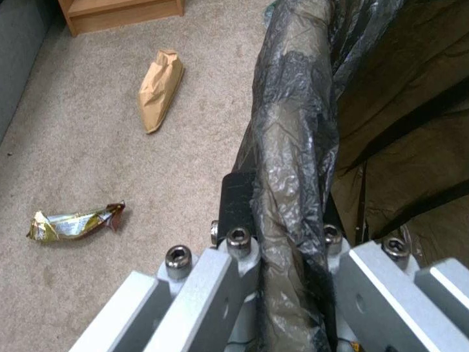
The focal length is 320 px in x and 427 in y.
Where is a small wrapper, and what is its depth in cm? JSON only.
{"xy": [55, 228], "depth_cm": 59.2}
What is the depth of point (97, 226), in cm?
62.1
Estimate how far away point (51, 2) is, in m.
1.11
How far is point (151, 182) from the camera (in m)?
0.67
